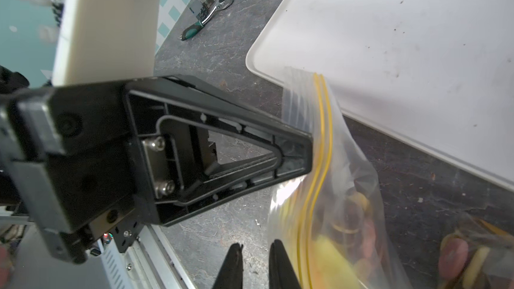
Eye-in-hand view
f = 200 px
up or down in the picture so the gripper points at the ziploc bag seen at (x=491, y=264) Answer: down
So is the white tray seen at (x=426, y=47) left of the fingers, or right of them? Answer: right
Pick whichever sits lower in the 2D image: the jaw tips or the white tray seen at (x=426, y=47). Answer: the jaw tips
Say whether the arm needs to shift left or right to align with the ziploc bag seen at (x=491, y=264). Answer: right
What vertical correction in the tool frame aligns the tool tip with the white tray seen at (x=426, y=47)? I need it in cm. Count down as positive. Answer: -7.9
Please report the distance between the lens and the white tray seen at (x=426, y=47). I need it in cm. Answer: 23.1
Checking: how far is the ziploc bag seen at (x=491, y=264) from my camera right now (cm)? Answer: 12.1
